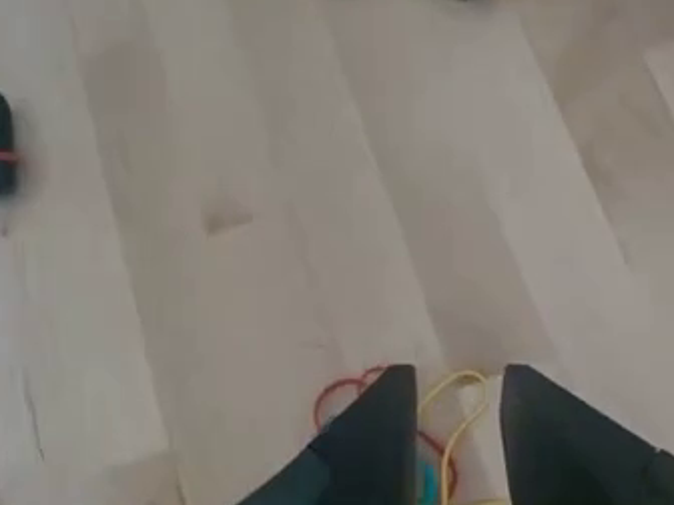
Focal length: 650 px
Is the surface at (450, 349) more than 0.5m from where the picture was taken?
No
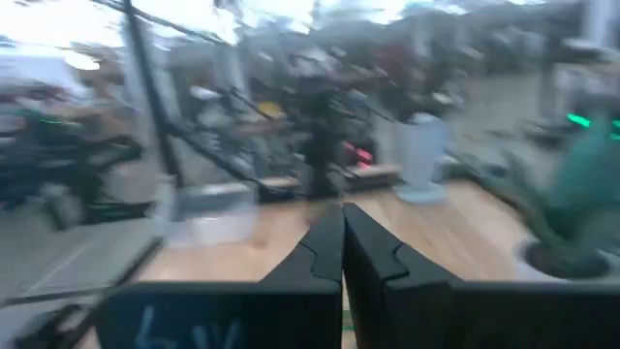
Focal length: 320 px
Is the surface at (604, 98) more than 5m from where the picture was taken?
No
